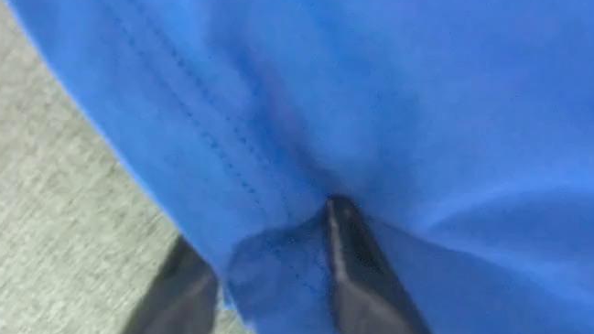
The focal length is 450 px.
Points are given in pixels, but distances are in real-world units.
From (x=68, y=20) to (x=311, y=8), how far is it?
0.150ft

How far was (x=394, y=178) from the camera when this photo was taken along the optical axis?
0.089 m

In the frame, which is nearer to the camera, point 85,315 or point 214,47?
point 214,47

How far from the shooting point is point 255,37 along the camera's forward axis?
83 mm

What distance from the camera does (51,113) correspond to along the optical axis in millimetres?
96

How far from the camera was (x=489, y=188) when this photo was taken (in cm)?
8.8

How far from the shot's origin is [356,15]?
8.2 centimetres

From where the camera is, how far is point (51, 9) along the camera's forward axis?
0.082 metres

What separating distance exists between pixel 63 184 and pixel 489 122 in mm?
91

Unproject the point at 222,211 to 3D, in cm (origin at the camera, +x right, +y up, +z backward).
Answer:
(-1.4, -0.9, -8.7)

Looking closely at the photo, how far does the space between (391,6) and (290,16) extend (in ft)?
0.061

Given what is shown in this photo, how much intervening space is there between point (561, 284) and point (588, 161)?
0.089 ft

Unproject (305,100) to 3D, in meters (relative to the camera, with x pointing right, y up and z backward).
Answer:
(0.002, 0.013, -0.087)

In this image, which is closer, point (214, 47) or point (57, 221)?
point (214, 47)

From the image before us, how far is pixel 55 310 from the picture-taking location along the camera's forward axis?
0.109 metres

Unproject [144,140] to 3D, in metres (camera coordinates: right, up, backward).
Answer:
(-0.029, 0.005, -0.086)

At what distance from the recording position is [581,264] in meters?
0.092

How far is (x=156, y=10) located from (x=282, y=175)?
3.9cm

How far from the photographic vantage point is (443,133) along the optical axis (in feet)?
0.283

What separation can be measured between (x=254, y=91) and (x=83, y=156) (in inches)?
1.67
